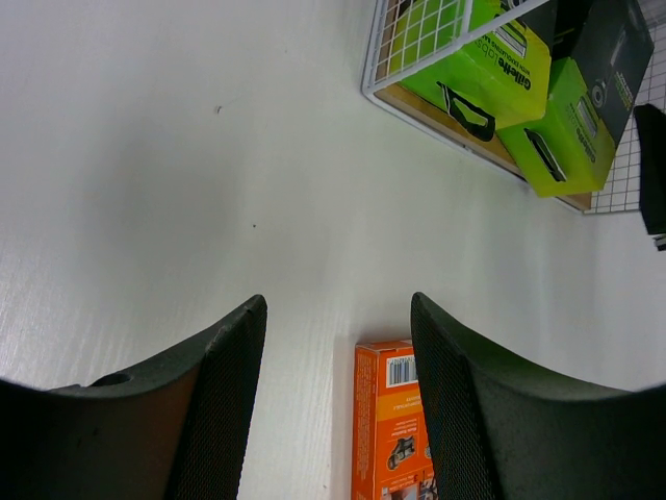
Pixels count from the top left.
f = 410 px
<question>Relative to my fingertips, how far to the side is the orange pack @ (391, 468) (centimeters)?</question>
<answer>3.4 cm to the right</answer>
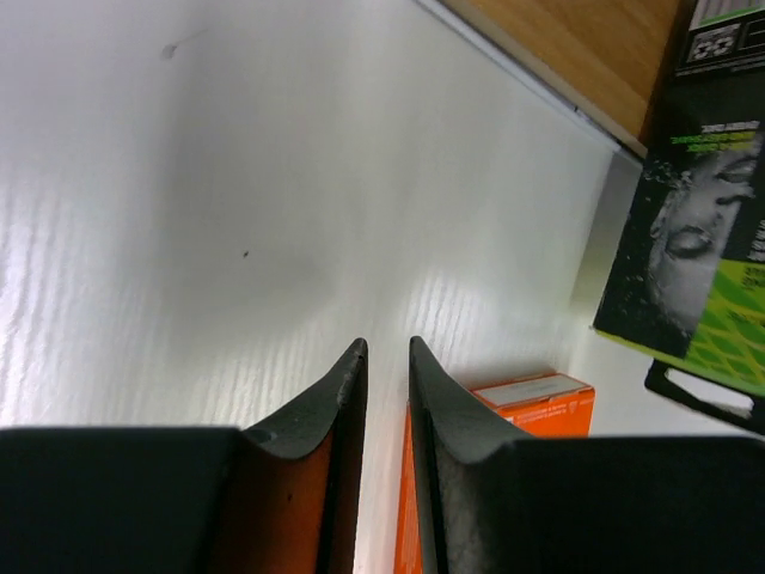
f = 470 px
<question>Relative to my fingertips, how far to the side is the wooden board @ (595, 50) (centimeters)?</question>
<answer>9.3 cm to the right</answer>
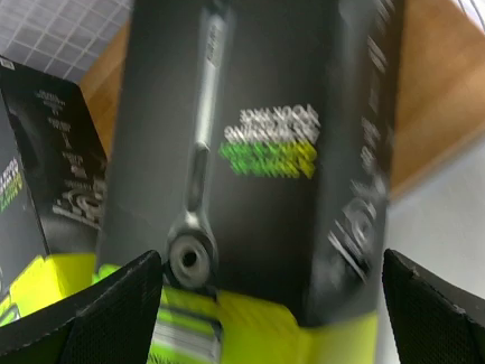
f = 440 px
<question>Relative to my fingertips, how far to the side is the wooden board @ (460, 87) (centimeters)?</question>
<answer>6.9 cm to the right</answer>
